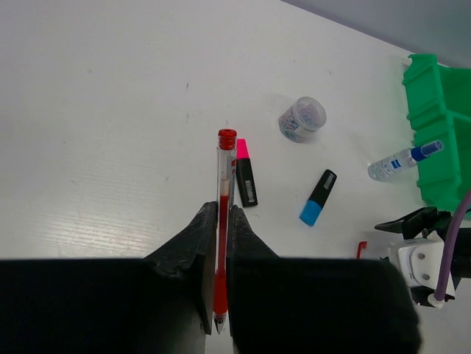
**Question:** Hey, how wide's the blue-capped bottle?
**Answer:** 3.1 centimetres

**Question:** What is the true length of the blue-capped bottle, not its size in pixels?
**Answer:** 12.8 centimetres

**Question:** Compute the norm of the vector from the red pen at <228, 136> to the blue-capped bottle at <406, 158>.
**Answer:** 43.6 centimetres

